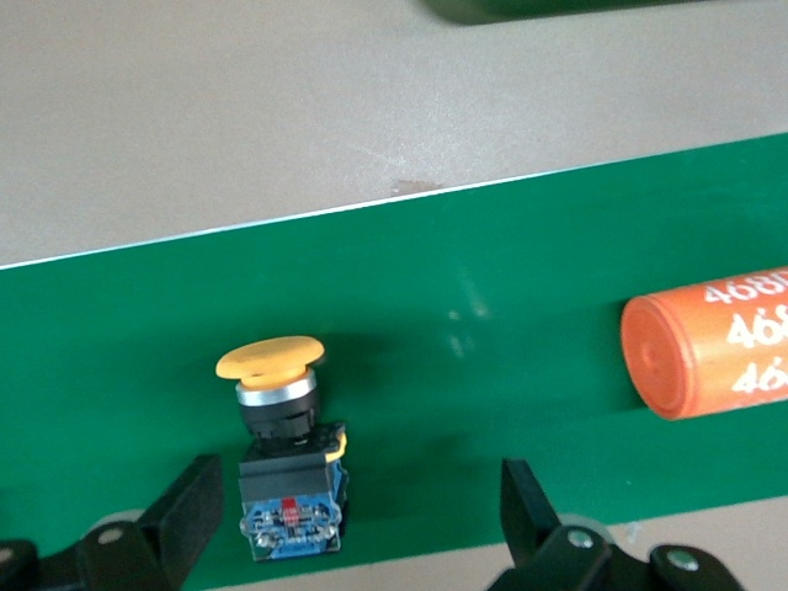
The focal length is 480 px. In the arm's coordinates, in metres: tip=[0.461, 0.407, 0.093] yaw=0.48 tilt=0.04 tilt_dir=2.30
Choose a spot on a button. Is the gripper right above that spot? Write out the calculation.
Button: at (286, 457)
Spot straight below the gripper: (370, 439)
Error right in the picture ≈ -0.027 m
Error up in the picture ≈ 0.006 m (measured in the arm's xy plane; from this camera angle, the point appears below the landing spot)
Picture right, in the arm's axes = (cos(yaw), sin(yaw)) = (cos(0.48), sin(0.48)) = (0.887, 0.462)
Picture up, in the arm's axes = (-sin(yaw), cos(yaw)) = (-0.462, 0.887)
Move = error right * picture right + error up * picture up = -0.027 * (0.887, 0.462) + 0.006 * (-0.462, 0.887) = (-0.027, -0.007) m
Goal = tip + move = (0.461, 0.407) + (-0.027, -0.007) = (0.434, 0.400) m
Distance to move = sqrt((-0.027)^2 + (-0.007)^2) = 0.028 m
Lined up (within 0.02 m)? 0.028 >= 0.02, so no
